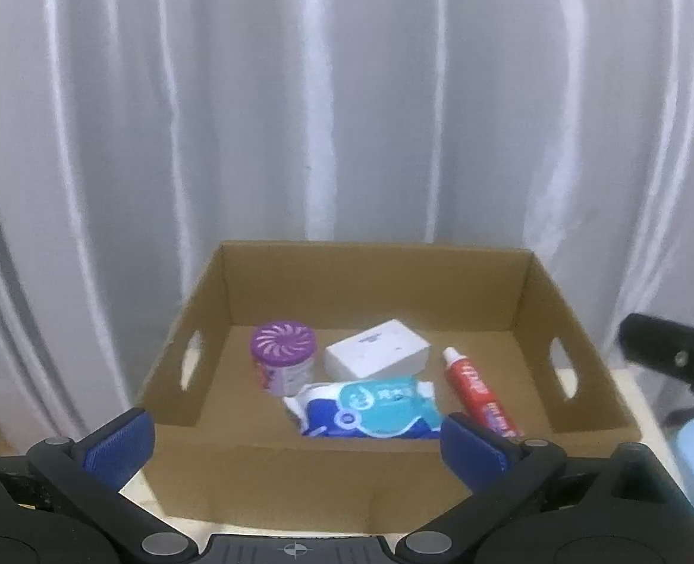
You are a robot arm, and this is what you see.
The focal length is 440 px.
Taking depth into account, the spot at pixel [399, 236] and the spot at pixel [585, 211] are 0.290 m apart.
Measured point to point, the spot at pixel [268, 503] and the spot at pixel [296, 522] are 0.035 m apart.
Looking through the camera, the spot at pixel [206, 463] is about 0.294 m away.
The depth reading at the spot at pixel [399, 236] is 0.617 m.
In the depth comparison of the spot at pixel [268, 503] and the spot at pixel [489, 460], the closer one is the spot at pixel [489, 460].
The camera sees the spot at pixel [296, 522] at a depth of 0.332 m.
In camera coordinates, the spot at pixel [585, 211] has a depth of 0.596 m.
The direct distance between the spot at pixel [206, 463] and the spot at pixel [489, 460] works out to 0.251 m.
